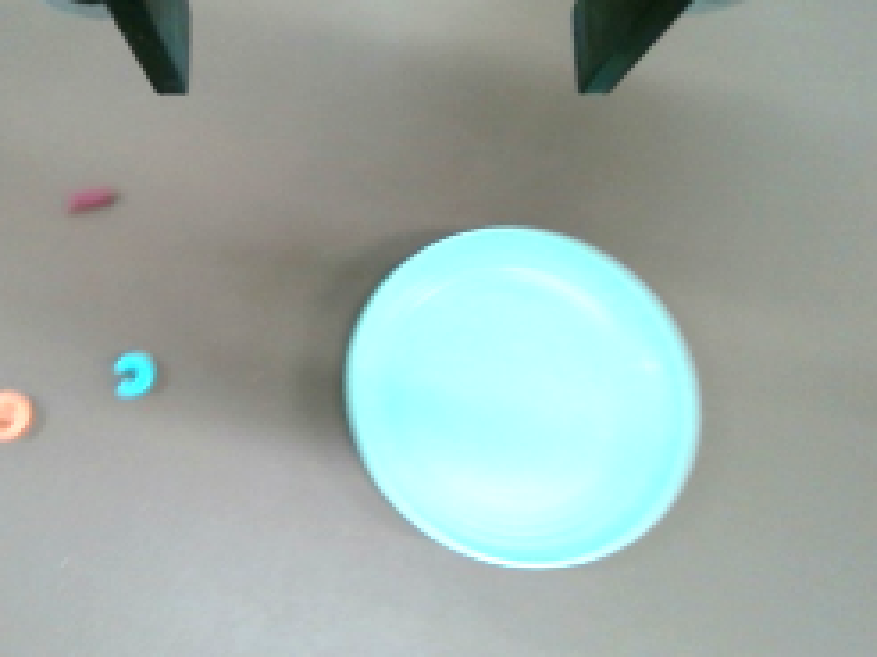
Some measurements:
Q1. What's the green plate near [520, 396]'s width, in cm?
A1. Approximately 20.1 centimeters

